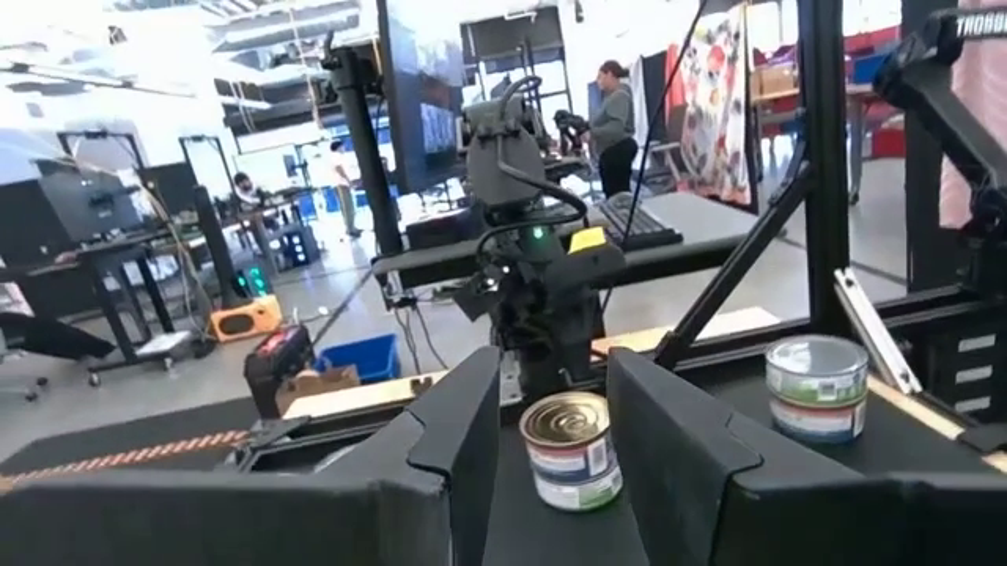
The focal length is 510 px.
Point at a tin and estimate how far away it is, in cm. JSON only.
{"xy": [564, 423], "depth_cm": 46.2}
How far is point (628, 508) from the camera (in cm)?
45.0
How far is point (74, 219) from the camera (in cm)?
342.6
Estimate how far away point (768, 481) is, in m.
0.055
